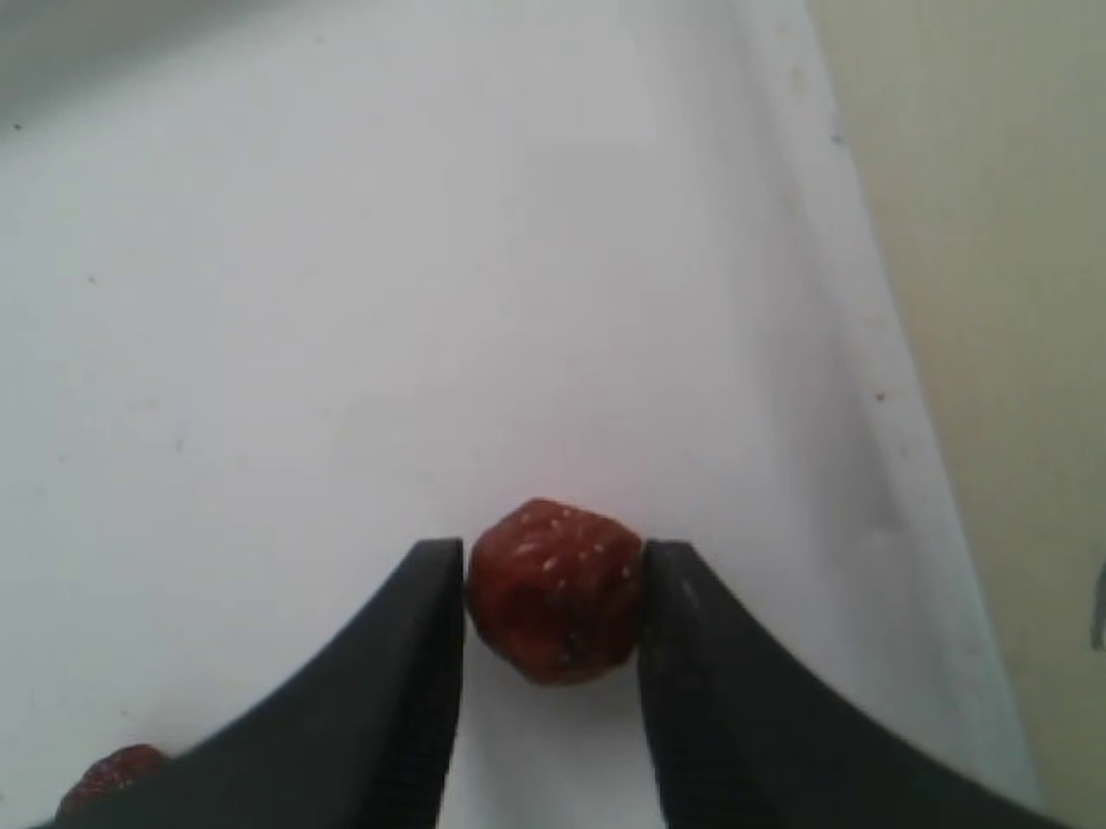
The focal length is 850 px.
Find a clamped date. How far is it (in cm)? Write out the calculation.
Position in the image: (557, 596)
Edge pixels: (544, 685), (563, 503)
Apparent span = sqrt((563 - 544)^2 + (685 - 503)^2) = 183 px
Physical span ≈ 2.4 cm
Depth = focal length * physical span / apparent span = 850 * 2.4 / 183 = 11.1 cm
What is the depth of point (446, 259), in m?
0.125
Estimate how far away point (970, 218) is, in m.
0.113
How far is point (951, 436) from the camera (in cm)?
12.0
